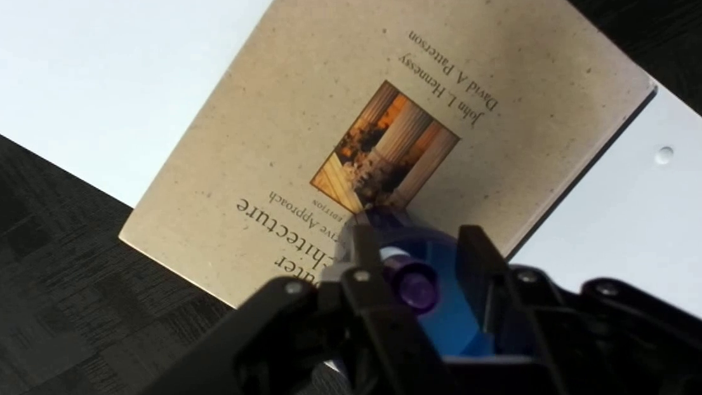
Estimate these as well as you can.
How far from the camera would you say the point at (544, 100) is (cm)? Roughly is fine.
25 cm.
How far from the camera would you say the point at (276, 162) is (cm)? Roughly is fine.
25 cm.
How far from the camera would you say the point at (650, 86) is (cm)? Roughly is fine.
26 cm.
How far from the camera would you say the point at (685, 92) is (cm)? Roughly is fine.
100 cm.
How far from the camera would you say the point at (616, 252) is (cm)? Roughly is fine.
39 cm.
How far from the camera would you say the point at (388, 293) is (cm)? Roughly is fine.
12 cm.
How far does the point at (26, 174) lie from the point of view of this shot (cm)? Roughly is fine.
93 cm.
